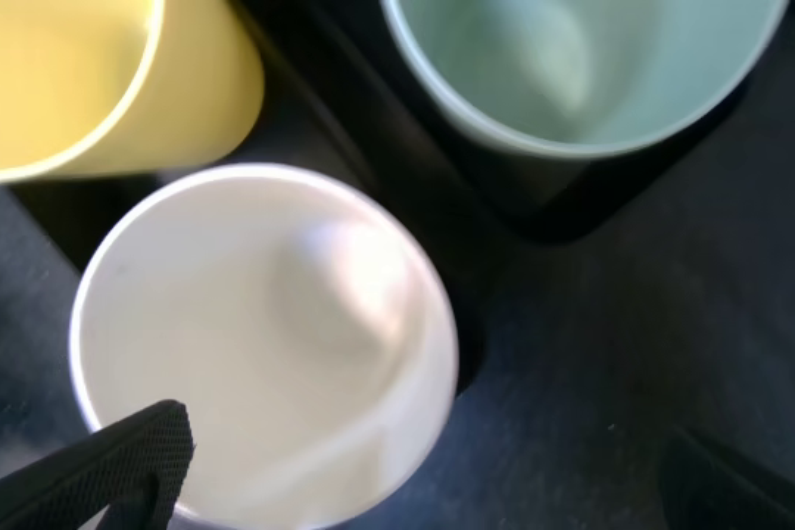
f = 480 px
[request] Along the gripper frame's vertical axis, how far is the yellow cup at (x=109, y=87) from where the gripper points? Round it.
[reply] Up by 2 inches
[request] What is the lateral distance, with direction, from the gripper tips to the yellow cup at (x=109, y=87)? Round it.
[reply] Left by 4 inches
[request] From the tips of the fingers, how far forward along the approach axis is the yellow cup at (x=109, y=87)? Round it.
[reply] 4 inches
